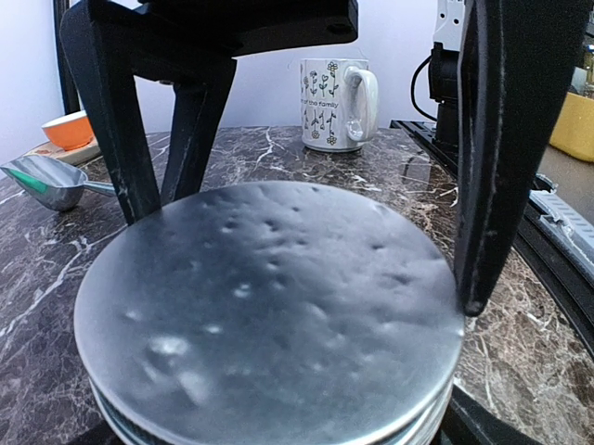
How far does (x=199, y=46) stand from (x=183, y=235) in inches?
2.76

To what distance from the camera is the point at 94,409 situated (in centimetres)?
10.4

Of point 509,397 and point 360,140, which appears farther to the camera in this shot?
point 360,140

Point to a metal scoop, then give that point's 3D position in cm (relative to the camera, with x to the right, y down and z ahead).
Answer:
[46, 181], at (-25.2, -4.4, 26.2)

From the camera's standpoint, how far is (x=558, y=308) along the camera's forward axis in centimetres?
14.3

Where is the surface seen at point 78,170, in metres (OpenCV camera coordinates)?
(-0.227, -0.057, 0.288)

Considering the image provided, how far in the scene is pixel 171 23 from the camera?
0.09 metres

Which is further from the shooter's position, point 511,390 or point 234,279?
point 511,390

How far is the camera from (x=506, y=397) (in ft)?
0.34

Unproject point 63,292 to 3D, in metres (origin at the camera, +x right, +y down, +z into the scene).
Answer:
(-0.148, 0.045, 0.169)

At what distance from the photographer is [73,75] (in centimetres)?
6.8

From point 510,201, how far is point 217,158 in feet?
1.25

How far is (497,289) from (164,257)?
7.37 inches

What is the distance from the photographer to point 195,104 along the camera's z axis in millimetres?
105

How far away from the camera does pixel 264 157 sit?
1.272 feet

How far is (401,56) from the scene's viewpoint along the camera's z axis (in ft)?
1.77

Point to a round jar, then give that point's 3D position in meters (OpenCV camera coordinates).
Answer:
[270, 307], at (-0.003, 0.015, 0.055)

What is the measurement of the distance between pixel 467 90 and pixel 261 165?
0.999 feet

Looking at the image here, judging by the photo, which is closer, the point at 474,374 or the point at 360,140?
the point at 474,374
